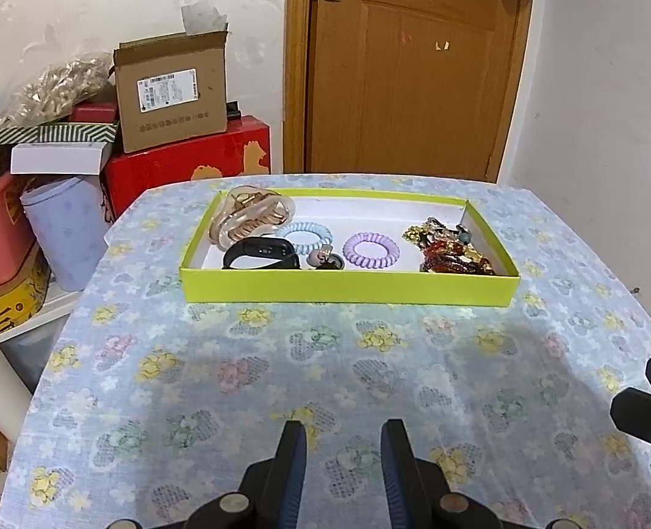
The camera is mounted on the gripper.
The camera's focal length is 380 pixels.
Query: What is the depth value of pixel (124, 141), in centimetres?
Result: Its depth is about 72.0 centimetres.
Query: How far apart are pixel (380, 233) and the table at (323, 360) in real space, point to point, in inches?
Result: Close to 7.2 inches.
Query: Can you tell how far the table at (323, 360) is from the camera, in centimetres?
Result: Maybe 24.7 centimetres.
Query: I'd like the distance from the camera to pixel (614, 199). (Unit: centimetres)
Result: Close to 103.0 centimetres.
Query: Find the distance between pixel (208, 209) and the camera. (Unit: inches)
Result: Looks like 14.2 inches.
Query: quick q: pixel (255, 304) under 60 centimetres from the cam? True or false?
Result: true
